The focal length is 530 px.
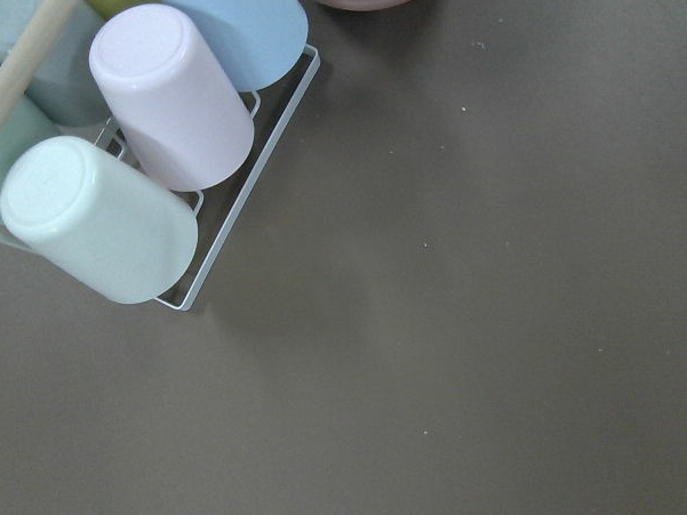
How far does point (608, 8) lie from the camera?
1.358 ft

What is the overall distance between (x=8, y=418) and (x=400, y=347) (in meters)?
0.301

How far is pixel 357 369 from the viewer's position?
1.255 ft

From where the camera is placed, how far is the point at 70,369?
40.6 centimetres

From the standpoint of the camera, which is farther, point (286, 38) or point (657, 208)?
point (657, 208)

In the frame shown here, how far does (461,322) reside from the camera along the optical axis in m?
0.381

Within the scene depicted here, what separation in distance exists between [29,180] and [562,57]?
37.5 centimetres

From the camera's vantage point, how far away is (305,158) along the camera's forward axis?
0.418m

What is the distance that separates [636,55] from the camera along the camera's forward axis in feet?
1.328

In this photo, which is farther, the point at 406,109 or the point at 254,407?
the point at 406,109

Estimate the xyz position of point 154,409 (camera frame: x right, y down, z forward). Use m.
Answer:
(-0.139, 0.112, 0.393)

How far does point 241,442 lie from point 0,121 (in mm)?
251

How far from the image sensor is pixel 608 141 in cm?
39.4

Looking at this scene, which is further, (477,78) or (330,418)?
(477,78)

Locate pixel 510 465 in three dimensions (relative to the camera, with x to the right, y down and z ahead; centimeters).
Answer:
(11.4, 14.2, 35.9)

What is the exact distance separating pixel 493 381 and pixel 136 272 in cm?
24.5

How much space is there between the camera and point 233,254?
0.409 m

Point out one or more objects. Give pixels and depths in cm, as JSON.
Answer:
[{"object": "upturned cups", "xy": [168, 96], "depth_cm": 27.4}]
